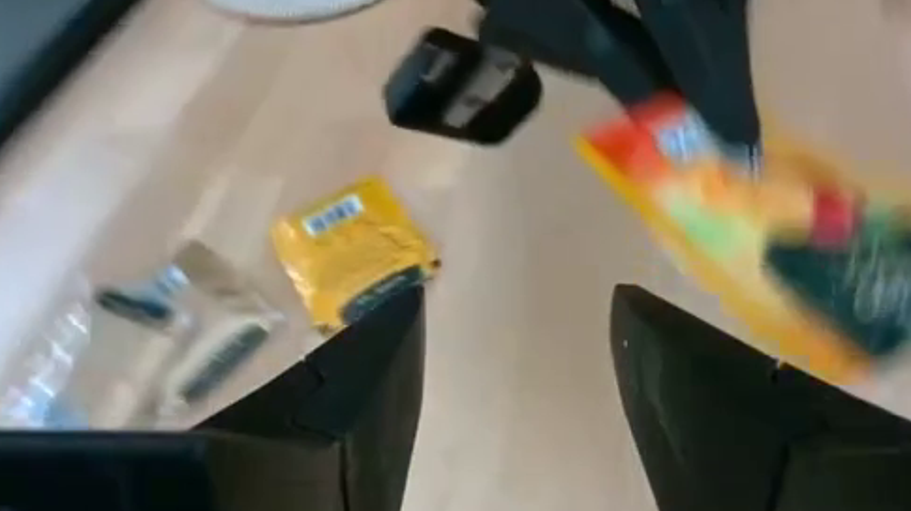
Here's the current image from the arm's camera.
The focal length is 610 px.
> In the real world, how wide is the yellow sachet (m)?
0.07m
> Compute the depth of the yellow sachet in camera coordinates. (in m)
0.29m
